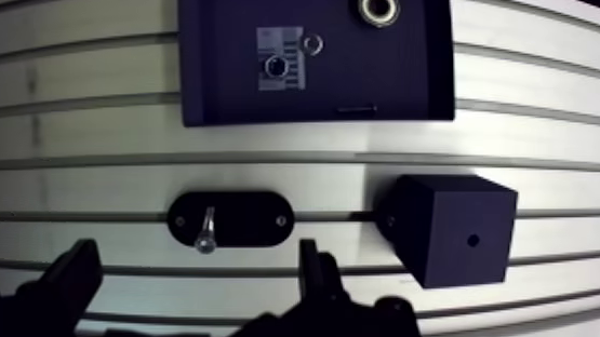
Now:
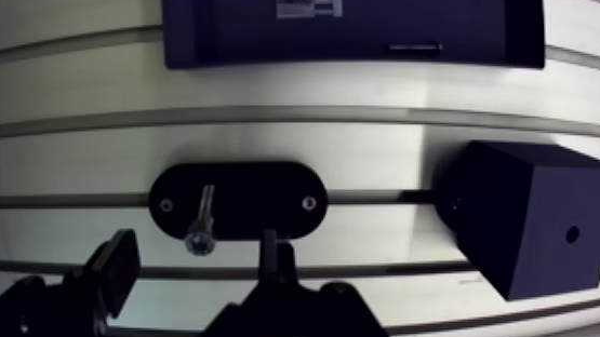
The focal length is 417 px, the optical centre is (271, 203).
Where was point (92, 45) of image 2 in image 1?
[126, 103]
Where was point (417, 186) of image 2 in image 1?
[362, 208]
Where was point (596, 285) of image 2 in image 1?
[501, 281]
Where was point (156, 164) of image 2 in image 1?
[173, 192]
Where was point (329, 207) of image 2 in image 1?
[295, 224]
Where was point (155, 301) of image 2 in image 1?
[170, 294]
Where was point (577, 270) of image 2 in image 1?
[481, 267]
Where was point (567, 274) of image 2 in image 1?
[473, 271]
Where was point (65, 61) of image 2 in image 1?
[106, 114]
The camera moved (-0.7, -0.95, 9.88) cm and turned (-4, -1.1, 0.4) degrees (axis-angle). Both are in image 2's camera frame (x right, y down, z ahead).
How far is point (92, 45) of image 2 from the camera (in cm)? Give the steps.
Match in image 1: (126, 103)
Lens distortion: too large to triangulate
Estimated depth ≈ 22.1 cm
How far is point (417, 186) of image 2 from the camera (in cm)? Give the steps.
Match in image 1: (362, 208)
Lens distortion: too large to triangulate
Estimated depth ≈ 24.4 cm
